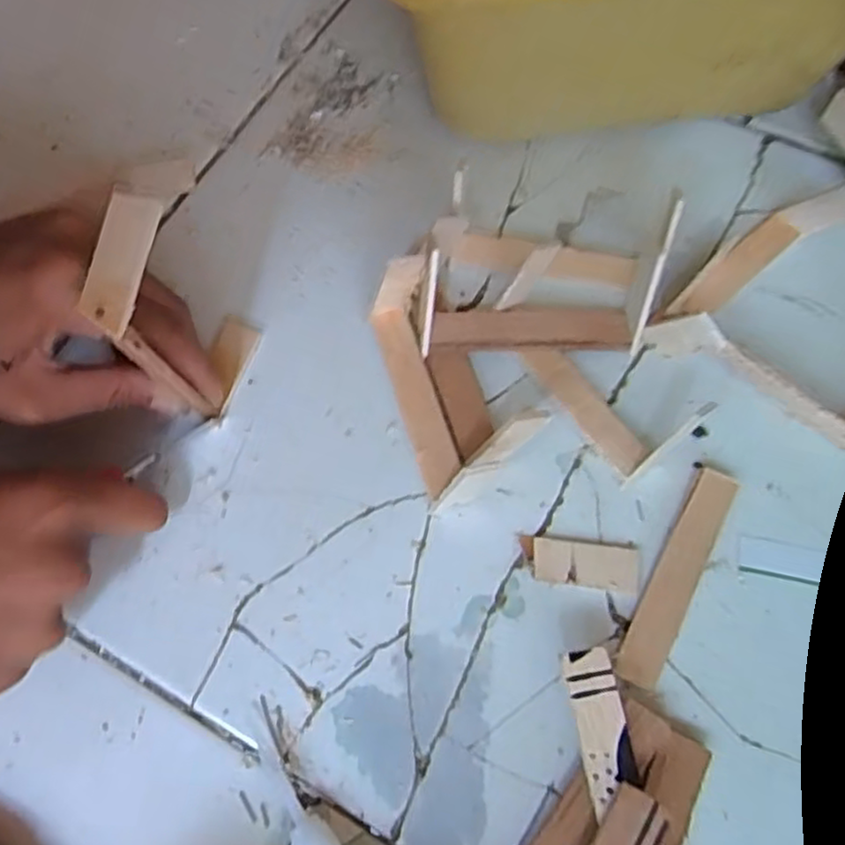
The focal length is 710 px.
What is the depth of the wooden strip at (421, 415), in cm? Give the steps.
Edges: (386, 311), (446, 486)
Actual size: about 8.7 cm
Apparent size = sqrt((446 - 386)^2 + (486 - 311)^2) = 185 px
Depth = focal length * actual size / apparent size = 710 * 8.7 / 185 = 33.4 cm
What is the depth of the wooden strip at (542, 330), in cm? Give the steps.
Edges: (432, 327), (628, 327)
Actual size: about 9.4 cm
Apparent size = 628 - 432 = 196 px
Depth = focal length * actual size / apparent size = 710 * 9.4 / 196 = 34.1 cm
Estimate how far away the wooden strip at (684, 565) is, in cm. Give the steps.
Edges: (722, 472), (631, 684)
Actual size: about 9.8 cm
Apparent size = sqrt((722 - 631)^2 + (684 - 472)^2) = 231 px
Depth = focal length * actual size / apparent size = 710 * 9.8 / 231 = 30.1 cm
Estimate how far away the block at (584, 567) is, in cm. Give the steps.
Edges: (530, 557), (639, 574)
Actual size: about 4.8 cm
Apparent size = sqrt((639 - 530)^2 + (574 - 557)^2) = 110 px
Depth = focal length * actual size / apparent size = 710 * 4.8 / 110 = 31.0 cm
